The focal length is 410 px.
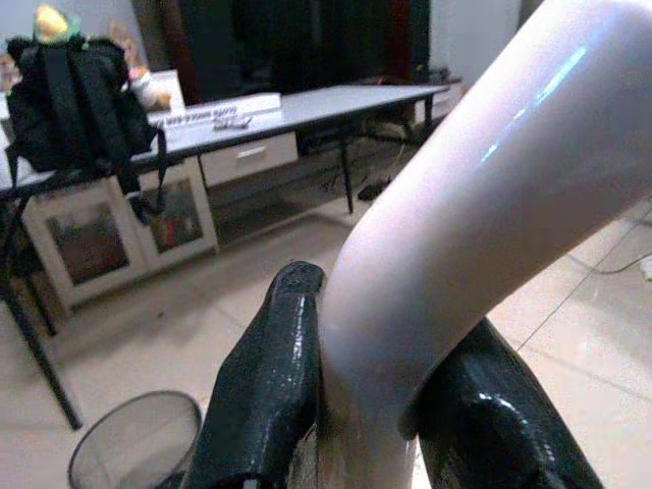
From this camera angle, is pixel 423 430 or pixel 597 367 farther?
pixel 597 367

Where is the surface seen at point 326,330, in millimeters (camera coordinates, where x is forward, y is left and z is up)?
(66, 0, -14)

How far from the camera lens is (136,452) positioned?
33.77 inches

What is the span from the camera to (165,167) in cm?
99.1

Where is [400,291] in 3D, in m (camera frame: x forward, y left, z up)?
(0.058, -0.011, -0.007)

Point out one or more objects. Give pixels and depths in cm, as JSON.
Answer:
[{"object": "black backpack", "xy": [83, 97], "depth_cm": 81.5}]

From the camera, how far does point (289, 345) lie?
2.41 inches

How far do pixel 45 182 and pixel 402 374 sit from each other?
1006mm

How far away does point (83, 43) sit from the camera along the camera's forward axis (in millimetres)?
819

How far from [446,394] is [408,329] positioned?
0.040 ft

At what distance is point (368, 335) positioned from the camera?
0.061 meters

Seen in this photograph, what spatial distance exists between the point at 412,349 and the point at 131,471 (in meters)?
1.011

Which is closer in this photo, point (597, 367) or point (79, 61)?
point (79, 61)

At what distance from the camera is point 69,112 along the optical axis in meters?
0.795

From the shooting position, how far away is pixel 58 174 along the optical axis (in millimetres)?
874

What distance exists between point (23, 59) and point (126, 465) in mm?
816

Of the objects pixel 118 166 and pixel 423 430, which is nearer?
pixel 423 430

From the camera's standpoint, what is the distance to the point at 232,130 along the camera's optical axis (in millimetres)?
1138
